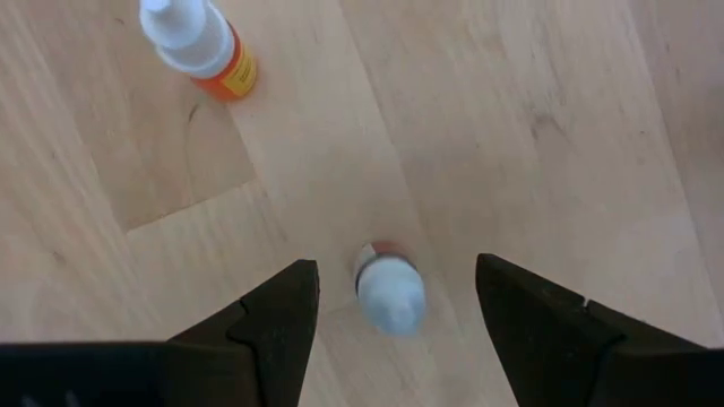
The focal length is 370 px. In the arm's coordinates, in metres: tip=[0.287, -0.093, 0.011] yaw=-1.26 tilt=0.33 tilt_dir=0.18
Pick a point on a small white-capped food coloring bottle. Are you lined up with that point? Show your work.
Small white-capped food coloring bottle: pixel (389, 291)
Going straight down, the gripper lands at: (399, 267)
Gap right in the image ≈ -0.006 m
Gap up in the image ≈ -0.001 m
Image right, in the arm's axes = (cos(yaw), sin(yaw)) = (cos(-1.26), sin(-1.26)) = (0.306, -0.952)
Image up, in the arm's axes = (-sin(yaw), cos(yaw)) = (0.952, 0.306)
Move = gap right × image right + gap up × image up = -0.006 × (0.306, -0.952) + (-0.001) × (0.952, 0.306) = (-0.003, 0.005) m
Goal = tip + move = (0.287, -0.093) + (-0.003, 0.005) = (0.284, -0.088) m
Length of the move = √((-0.003)² + 0.005²) = 0.006 m
Lined up (within 0.02 m)? 0.006 < 0.02, so yes
